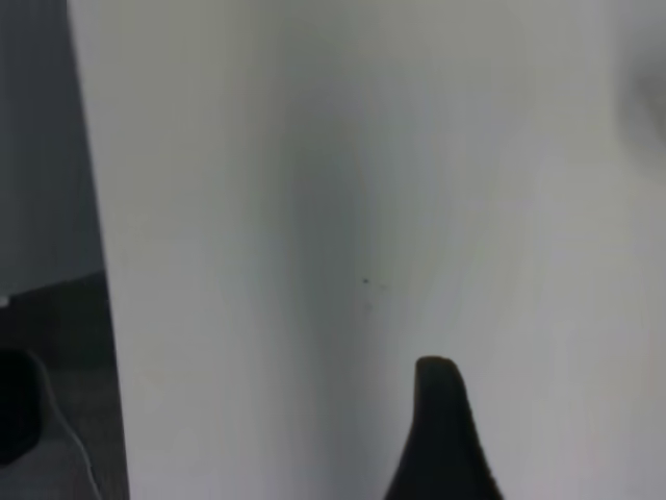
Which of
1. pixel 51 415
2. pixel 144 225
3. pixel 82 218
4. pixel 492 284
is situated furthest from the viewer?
pixel 51 415

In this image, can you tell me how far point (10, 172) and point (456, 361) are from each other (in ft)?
2.14

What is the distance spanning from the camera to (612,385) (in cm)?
49.2

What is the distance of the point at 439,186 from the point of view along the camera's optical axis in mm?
496

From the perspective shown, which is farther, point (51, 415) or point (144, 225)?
point (51, 415)

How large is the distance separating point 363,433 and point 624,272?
0.24 meters

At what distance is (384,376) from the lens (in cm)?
51.6

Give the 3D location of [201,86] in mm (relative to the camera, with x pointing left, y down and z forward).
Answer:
(111, -137, 513)

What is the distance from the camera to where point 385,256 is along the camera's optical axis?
50.7 cm

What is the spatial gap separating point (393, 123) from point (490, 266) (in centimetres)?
13.4

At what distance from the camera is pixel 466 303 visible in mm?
501

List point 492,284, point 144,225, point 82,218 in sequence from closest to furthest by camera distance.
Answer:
point 492,284 < point 144,225 < point 82,218

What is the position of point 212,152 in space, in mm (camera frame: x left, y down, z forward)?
(103, -85, 518)

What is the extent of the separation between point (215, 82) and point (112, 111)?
0.296ft

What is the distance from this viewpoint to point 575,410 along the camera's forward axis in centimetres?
49.7

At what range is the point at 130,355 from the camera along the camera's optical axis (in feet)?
1.79

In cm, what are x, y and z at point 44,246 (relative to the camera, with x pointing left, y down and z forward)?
(42.9, -1.7, 93.4)

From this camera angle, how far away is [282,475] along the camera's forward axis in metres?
0.54

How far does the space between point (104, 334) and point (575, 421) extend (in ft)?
4.00

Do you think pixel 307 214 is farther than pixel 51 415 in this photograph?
No

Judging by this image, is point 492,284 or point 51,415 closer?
point 492,284

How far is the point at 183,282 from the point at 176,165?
0.10m

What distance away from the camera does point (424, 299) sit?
0.51 metres
